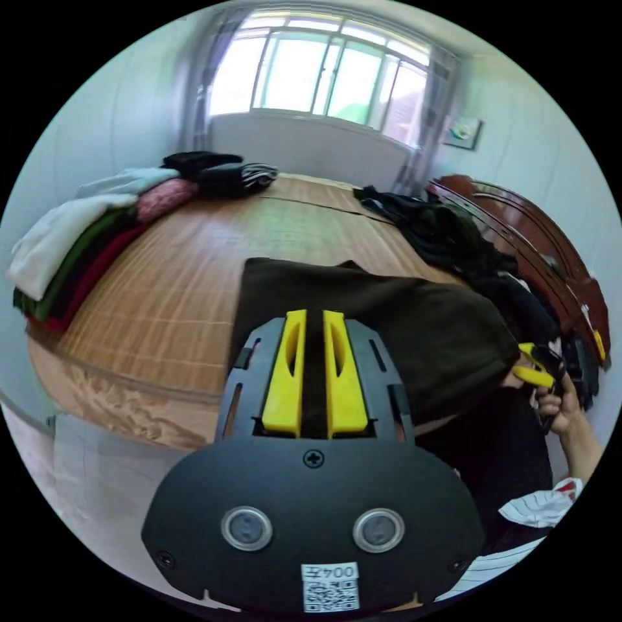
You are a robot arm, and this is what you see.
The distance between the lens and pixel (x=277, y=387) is 7.4 centimeters.
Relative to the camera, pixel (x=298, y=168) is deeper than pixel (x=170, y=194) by 141.0 centimeters.
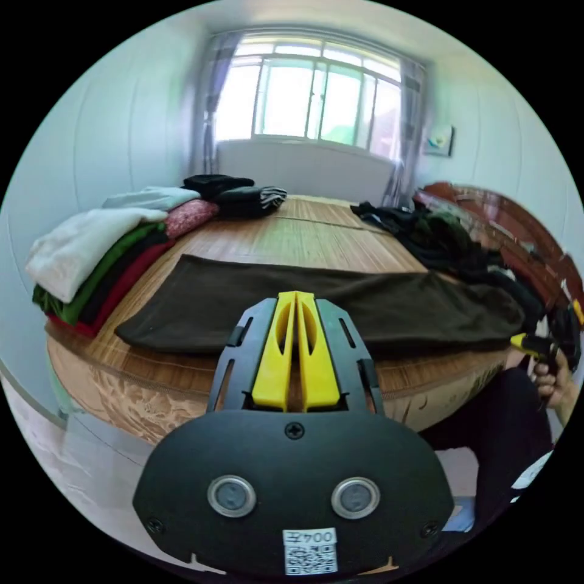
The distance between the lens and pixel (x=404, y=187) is 196.7 centimeters.
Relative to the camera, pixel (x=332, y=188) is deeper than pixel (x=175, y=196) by 168.5 centimeters.
